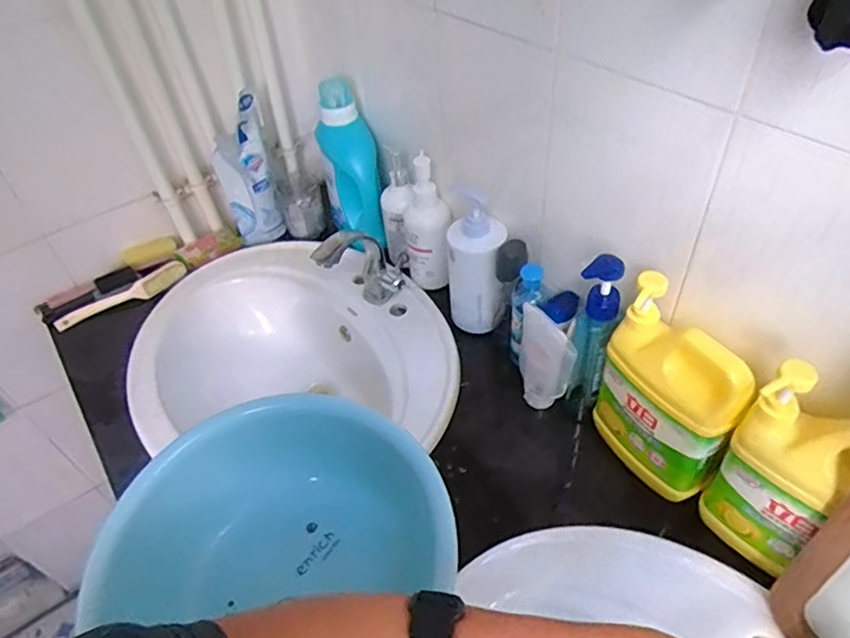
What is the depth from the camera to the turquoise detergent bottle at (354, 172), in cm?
97.2
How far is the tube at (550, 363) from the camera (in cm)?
73.5
